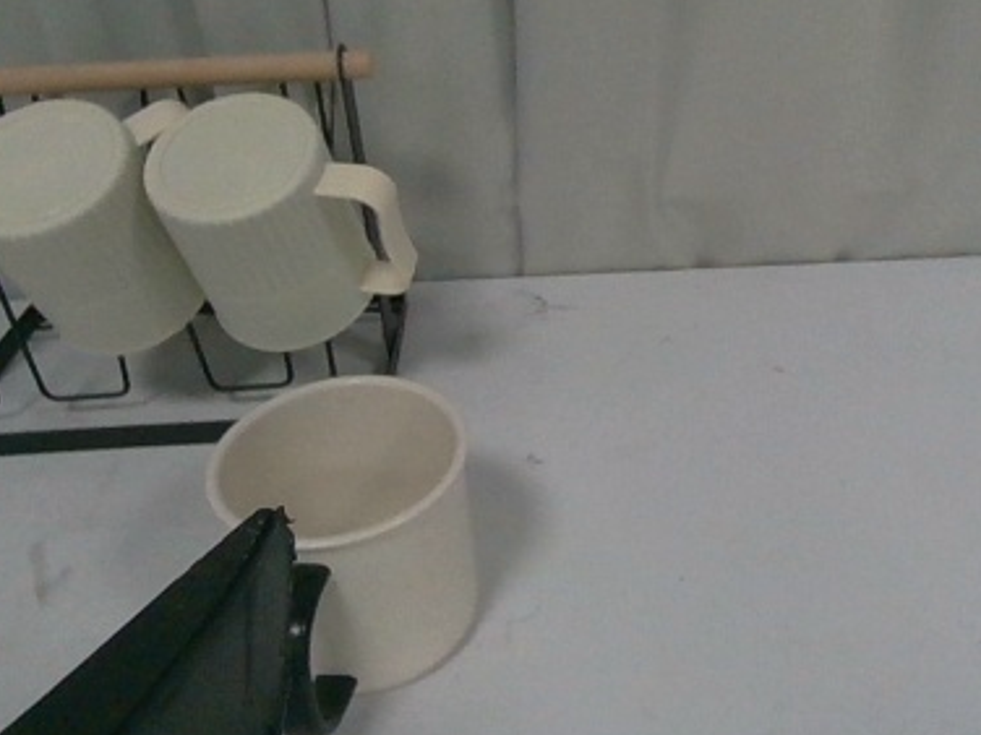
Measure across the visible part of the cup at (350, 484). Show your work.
Real size ≈ 11.8 cm
Edge pixels: (291, 392), (455, 646)
Apparent size = √((455 - 291)² + (646 - 392)²) = 302 px
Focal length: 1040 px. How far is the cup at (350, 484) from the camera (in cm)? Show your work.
Depth = focal length · real size / apparent size = 1040 · 11.8 / 302 = 40.6 cm
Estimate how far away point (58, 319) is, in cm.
46.6
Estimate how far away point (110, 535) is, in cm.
46.4
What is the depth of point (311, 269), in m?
0.457
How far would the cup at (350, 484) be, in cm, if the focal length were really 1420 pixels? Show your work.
Depth = focal length · real size / apparent size = 1420 · 11.8 / 302 = 55.5 cm
